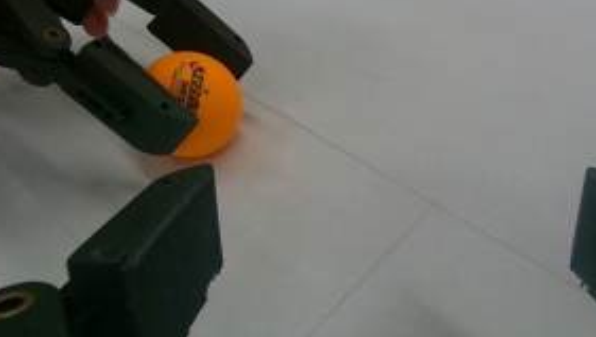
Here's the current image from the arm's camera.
The real-world distance between point (541, 87) and point (83, 263) is approximately twenty centimetres.
The real-world distance between point (491, 321) and point (302, 329) is approximately six centimetres.
The real-world distance between point (365, 134) and point (13, 47) is approximately twelve centimetres.
Point (83, 263) appears at a camera distance of seven centimetres.
Between point (541, 87) and point (13, 47), the one closer to the camera is point (13, 47).
The camera depth at point (491, 321) is thirteen centimetres.
